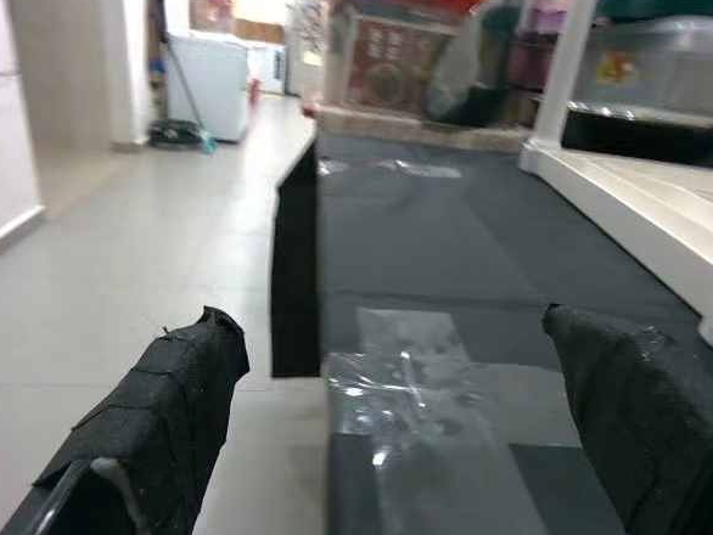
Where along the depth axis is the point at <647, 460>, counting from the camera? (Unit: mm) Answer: Roughly 71 mm.
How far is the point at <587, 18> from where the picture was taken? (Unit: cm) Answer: The camera is 66.8 cm from the point at <587, 18>.
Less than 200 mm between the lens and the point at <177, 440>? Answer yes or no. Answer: Yes.
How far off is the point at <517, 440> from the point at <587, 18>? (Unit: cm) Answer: It comes to 66.0 cm.
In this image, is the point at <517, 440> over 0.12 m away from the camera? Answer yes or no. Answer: Yes.
